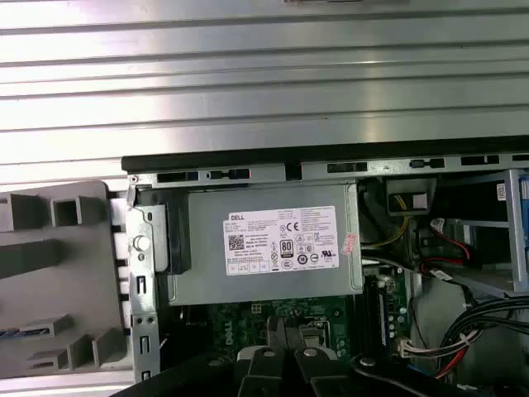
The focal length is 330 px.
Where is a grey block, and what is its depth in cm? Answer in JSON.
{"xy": [22, 258], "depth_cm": 31.8}
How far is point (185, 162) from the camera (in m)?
0.213
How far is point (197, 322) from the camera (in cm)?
33.9
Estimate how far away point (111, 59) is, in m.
0.382
